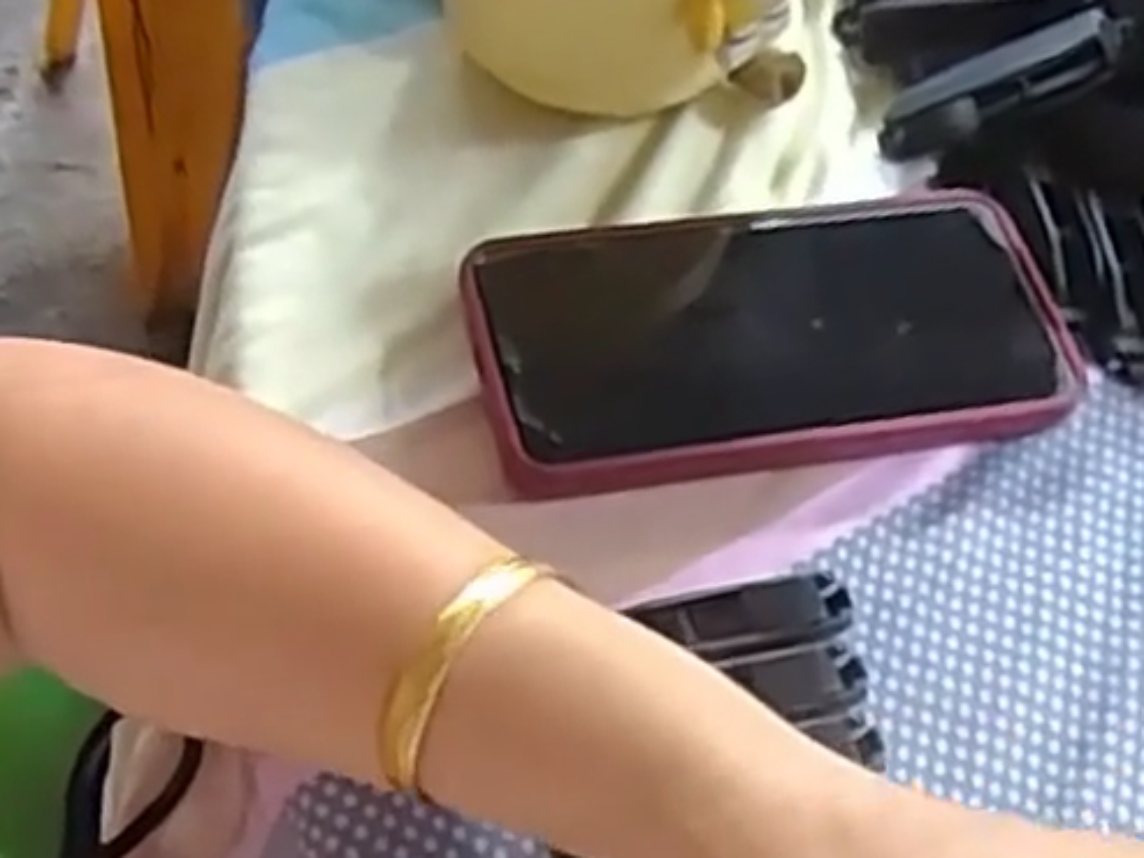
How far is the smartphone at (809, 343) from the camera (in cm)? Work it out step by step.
Opposite edges: (478, 375), (1053, 296)
Real span across the line of sight ≈ 15.5 cm
Apparent span = √((1053 - 478)² + (375 - 296)²) = 580 px
Focal length ≈ 1570 px
Distance from the camera = focal length × real span / apparent span = 1570 × 15.5 / 580 = 42.0 cm
